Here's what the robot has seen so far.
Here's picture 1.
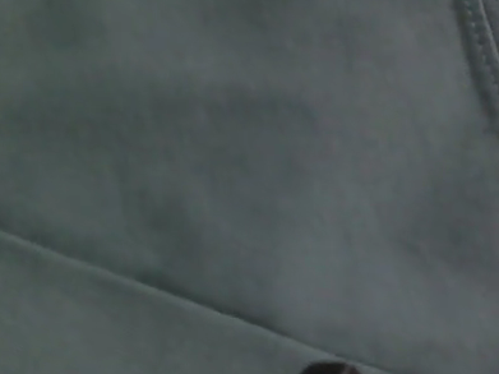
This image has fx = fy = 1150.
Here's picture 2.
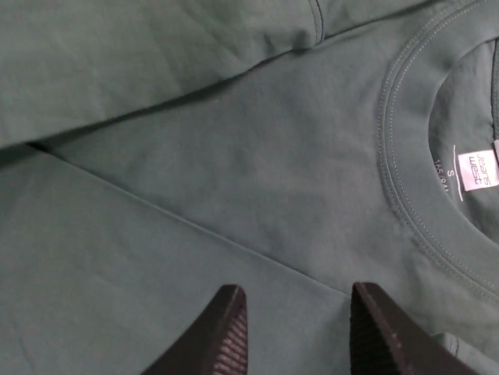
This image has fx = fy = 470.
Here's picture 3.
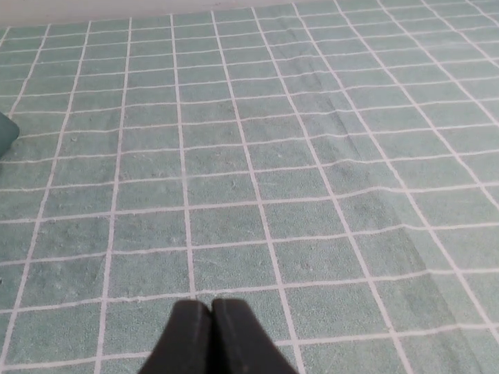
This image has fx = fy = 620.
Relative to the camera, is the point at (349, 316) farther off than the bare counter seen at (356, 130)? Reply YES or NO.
NO

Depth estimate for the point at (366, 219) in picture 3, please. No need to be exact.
I'd say 40 cm.

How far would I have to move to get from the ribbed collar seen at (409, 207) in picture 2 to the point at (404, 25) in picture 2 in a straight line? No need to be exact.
approx 11 cm

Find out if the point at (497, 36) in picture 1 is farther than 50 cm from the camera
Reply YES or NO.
NO

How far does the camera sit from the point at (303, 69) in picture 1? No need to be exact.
Approximately 23 cm.

